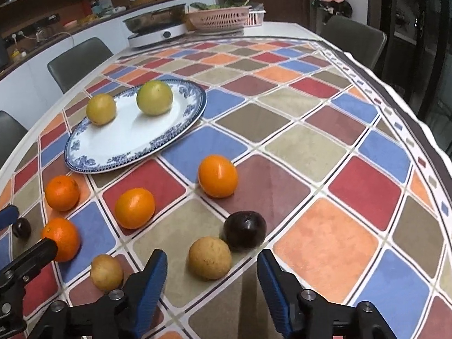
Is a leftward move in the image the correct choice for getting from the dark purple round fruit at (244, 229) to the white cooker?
yes
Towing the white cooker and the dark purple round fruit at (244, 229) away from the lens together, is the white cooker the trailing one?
no
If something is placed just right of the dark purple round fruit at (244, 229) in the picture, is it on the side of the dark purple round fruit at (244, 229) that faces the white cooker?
no
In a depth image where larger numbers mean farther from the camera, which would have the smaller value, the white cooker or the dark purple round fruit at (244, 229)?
the dark purple round fruit
